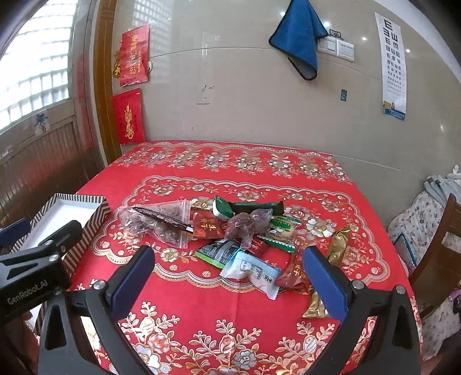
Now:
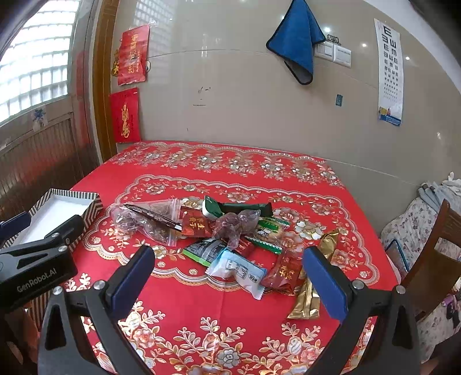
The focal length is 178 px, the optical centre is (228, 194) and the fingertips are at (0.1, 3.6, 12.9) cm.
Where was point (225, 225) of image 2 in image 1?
[238, 225]
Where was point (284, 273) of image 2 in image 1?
[298, 272]
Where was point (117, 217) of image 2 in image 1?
[126, 220]
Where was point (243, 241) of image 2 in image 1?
[256, 240]
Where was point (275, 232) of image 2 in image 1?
[287, 231]
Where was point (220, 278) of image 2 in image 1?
[235, 279]
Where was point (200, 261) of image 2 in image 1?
[214, 263]
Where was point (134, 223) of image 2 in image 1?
[143, 226]
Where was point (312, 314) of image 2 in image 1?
[326, 312]
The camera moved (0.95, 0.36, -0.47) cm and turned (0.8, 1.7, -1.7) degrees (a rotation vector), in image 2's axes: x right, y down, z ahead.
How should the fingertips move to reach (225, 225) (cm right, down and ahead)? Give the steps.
Same point in image 1: (238, 225)
Lens distortion: small
Corrected for the turn = (238, 225) rotated by (-0.8, -1.7, 1.7) degrees = (232, 228)
Disparity in x = 232 − 225 = 7 px, too small to triangulate
Depth by eye ≈ 25.1 cm
Right of the camera = (x − centre x) × depth / focal length = (225 − 228) × 25.1 / 178 = -0.4 cm
Down from the camera = (y − centre y) × depth / focal length = (225 − 194) × 25.1 / 178 = 4.4 cm
Offset = (right, down, depth) − fingertips = (-0.4, 4.4, 25.1) − (0.1, 3.6, 12.9) = (-0.5, 0.8, 12.2) cm
Between the fingers? no
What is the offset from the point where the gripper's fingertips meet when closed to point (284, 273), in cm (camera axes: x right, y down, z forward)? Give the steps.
Same point in image 1: (298, 272)
Lens distortion: too large to triangulate
Depth by eye ≈ 22.2 cm
Right of the camera ≈ 7.8 cm
Down from the camera ≈ 11.0 cm
Offset = (right, down, depth) − fingertips = (7.8, 11.0, 22.2) − (0.1, 3.6, 12.9) = (7.7, 7.4, 9.3) cm
Between the fingers? no
